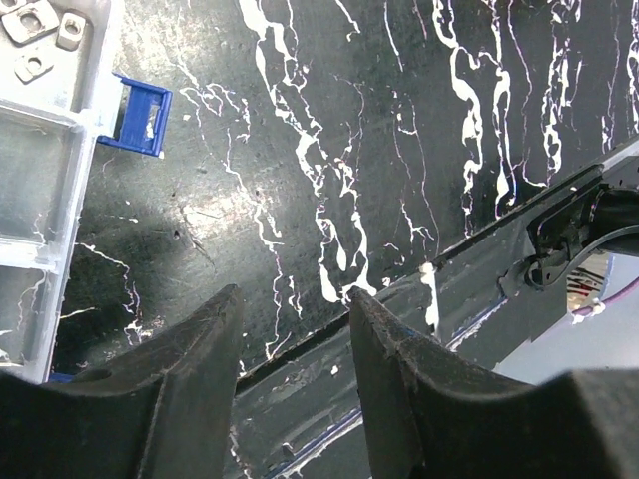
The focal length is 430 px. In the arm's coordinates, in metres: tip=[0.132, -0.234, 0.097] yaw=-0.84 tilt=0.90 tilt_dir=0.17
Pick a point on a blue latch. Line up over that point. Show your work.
Blue latch: pixel (140, 139)
Where the gripper would land: (206, 258)
Error right in the picture ≈ -0.036 m
Error up in the picture ≈ 0.054 m
Picture right, in the arm's axes = (cos(yaw), sin(yaw)) = (cos(-0.84), sin(-0.84)) = (0.667, -0.745)
Picture up, in the arm's axes = (-sin(yaw), cos(yaw)) = (0.745, 0.667)
Move = error right * picture right + error up * picture up = -0.036 * (0.667, -0.745) + 0.054 * (0.745, 0.667) = (0.016, 0.063) m
Target = tip + move = (0.132, -0.234) + (0.016, 0.063) = (0.148, -0.171) m
Distance to move = sqrt(0.016^2 + 0.063^2) = 0.065 m
Already lined up (within 0.02 m)? 0.065 >= 0.02, so no
